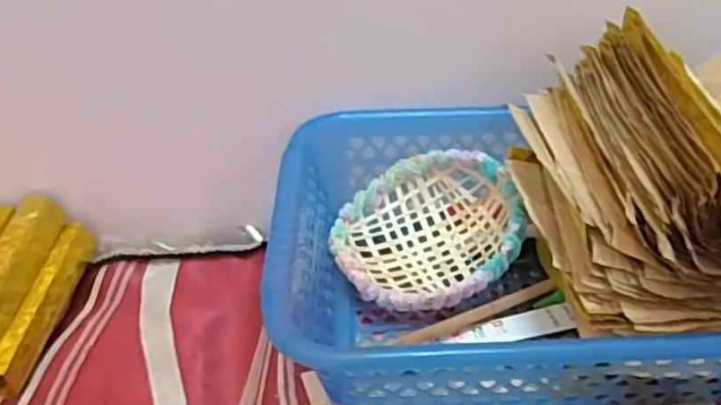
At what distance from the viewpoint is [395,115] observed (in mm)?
484

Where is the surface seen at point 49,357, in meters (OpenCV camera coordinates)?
(-0.198, 0.100, 0.442)

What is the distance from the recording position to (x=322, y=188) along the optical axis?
47.6cm

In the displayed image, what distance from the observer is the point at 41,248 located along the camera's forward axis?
0.471 meters

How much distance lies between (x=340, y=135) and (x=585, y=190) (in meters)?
0.185

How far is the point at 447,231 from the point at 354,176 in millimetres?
81

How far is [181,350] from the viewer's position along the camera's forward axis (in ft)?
1.443

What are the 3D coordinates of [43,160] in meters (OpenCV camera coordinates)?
(-0.257, -0.033, 0.574)

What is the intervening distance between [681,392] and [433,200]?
0.694 ft

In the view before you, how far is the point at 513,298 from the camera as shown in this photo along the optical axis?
0.425 metres

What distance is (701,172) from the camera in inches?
12.35

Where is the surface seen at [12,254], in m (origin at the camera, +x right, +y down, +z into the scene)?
(-0.225, 0.034, 0.454)

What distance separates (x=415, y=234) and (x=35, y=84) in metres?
0.354

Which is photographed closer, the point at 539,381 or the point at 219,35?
the point at 539,381

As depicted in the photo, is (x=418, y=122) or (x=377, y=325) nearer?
(x=377, y=325)

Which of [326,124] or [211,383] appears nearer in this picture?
[211,383]

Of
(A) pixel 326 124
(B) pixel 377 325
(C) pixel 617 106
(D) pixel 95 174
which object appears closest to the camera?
(C) pixel 617 106

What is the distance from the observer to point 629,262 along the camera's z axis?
0.343 metres

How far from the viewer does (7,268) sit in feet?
1.459

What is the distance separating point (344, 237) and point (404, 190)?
0.062 metres

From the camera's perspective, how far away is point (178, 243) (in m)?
0.521

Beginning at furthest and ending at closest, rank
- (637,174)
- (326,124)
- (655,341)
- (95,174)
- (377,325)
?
(95,174) → (326,124) → (377,325) → (637,174) → (655,341)

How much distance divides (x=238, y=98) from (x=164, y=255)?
239mm
